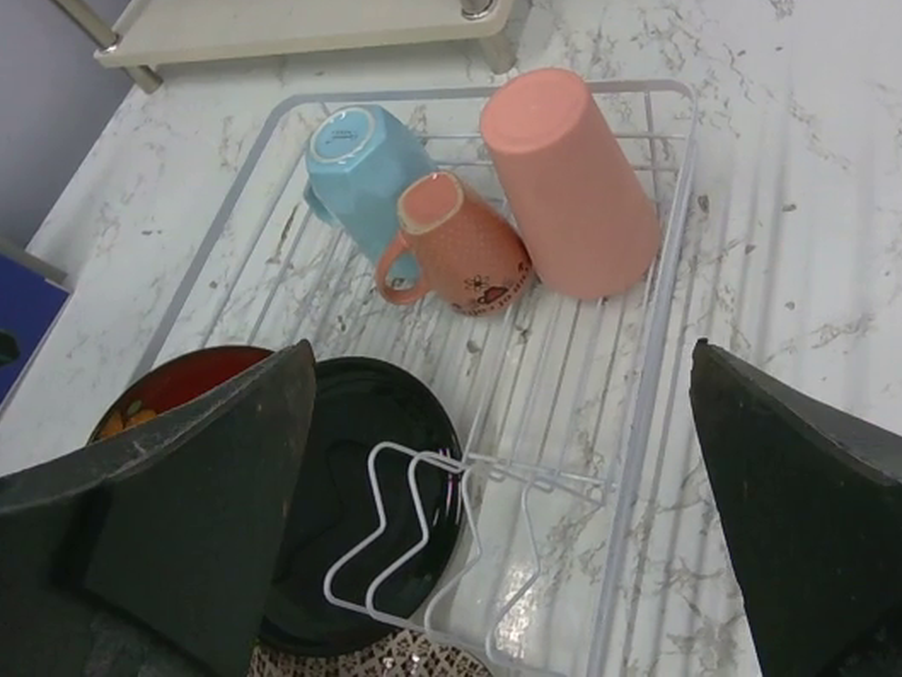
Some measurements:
[request] Quick one: is the small salmon mug at <461, 248> leftward of the tool tip? True or false?
[reply] True
[request] Is the tall pink cup at <566, 183> within a radius of 17 cm around the gripper fingertips? True or false?
[reply] False
[request] How far ahead along the tool axis is the light blue cup at <362, 174> from the TCP, in centimeters? Leave out the unit.
[reply] 22.9
[request] Which way to the light blue cup at <362, 174> from the tool tip, left or right?
[reply] left
